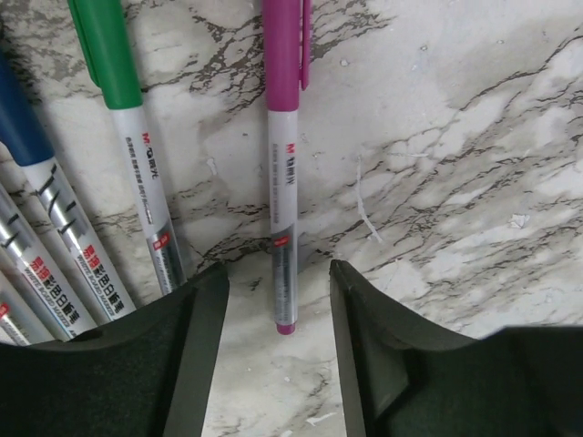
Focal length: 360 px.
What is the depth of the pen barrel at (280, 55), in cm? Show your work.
Real size ~ 1.1 cm
Endpoints: (264, 55), (299, 55)
Size in the image = 299 - 264 = 35 px
Depth = focal length * real size / size in the image = 360 * 1.1 / 35 = 11.3 cm
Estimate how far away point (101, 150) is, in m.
0.120
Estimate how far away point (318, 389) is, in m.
0.200
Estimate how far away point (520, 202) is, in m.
0.168
